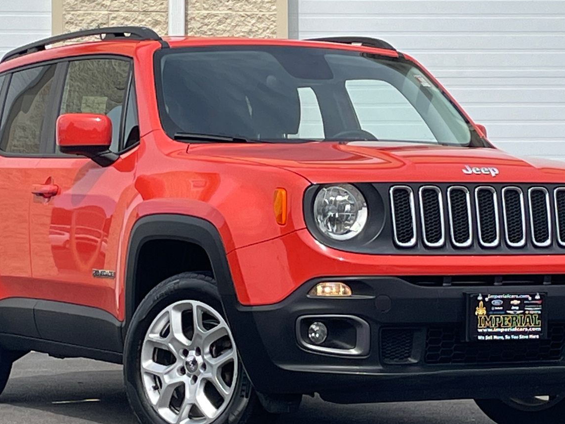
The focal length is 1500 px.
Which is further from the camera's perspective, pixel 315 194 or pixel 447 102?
pixel 447 102

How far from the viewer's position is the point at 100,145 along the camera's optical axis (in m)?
6.61

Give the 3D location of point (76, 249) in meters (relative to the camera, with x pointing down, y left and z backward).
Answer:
(0.17, 0.95, -6.89)

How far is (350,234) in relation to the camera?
225 inches

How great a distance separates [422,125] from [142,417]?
2.13 m

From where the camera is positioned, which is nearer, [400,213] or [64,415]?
[400,213]

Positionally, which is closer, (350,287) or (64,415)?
(350,287)

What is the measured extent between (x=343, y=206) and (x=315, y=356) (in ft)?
1.91

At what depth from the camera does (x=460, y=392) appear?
5879mm

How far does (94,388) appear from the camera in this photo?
29.8 ft

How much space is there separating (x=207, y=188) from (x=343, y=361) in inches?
35.4

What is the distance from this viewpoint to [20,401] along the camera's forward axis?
8.26m

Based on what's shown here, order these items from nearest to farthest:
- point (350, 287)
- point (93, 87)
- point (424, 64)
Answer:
point (350, 287) → point (93, 87) → point (424, 64)

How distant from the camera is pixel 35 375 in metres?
9.91

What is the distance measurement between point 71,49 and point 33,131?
1.53 ft

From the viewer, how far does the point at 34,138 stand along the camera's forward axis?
7606mm

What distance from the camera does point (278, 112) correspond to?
6802mm

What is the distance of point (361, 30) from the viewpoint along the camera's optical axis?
1312 centimetres

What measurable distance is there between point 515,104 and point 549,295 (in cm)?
746

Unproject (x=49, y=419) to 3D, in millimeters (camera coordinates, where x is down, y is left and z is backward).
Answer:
(1027, 1154, -7414)

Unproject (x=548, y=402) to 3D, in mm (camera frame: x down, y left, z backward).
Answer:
(875, -1222, -6869)

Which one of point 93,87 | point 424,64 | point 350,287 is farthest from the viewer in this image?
point 424,64

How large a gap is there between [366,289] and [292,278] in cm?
28
